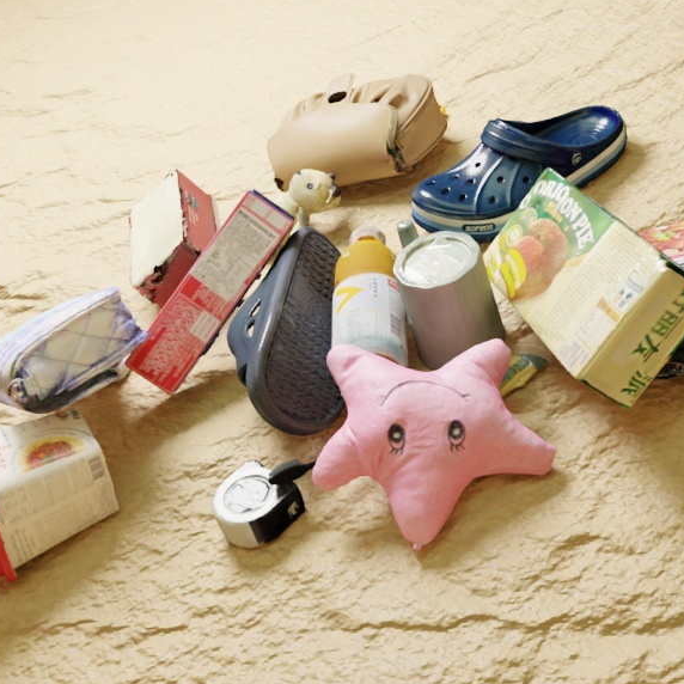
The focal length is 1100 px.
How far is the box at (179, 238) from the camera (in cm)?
119.0
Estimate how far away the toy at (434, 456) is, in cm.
88.0
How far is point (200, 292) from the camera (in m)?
1.028
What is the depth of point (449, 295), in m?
0.959
